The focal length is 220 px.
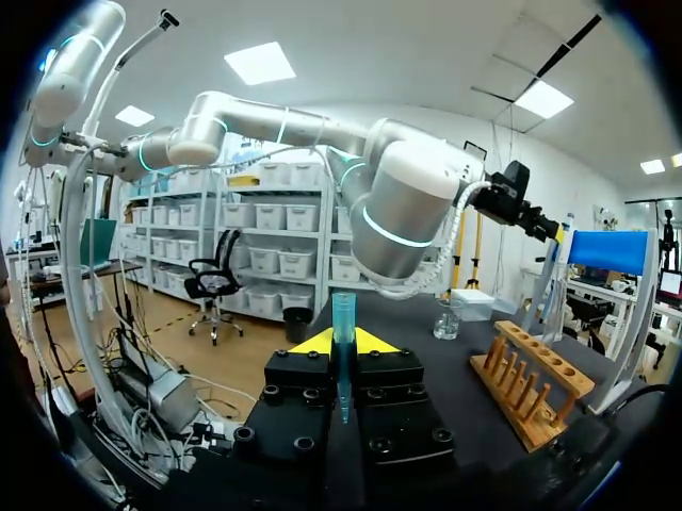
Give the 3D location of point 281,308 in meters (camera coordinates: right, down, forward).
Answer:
(-0.622, 0.586, 2.102)

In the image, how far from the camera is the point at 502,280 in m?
2.260

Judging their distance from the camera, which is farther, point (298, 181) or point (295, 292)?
point (295, 292)

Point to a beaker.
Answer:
(448, 317)

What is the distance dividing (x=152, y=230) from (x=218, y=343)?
2318mm

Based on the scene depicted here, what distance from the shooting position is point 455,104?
206.2 cm

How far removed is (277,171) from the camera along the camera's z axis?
1.986m

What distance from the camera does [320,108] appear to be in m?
2.407

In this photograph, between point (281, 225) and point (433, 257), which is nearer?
point (281, 225)

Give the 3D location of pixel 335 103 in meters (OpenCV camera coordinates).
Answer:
(-0.124, -1.805, 2.385)

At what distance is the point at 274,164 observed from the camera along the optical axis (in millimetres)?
1969

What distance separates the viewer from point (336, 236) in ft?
6.396

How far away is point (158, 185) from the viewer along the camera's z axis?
232.6 centimetres

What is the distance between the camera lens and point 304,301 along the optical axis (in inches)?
80.78

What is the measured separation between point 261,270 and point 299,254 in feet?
1.462

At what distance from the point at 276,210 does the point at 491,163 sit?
255.7cm

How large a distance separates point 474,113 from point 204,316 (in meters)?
3.924

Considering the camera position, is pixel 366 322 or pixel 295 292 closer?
pixel 366 322
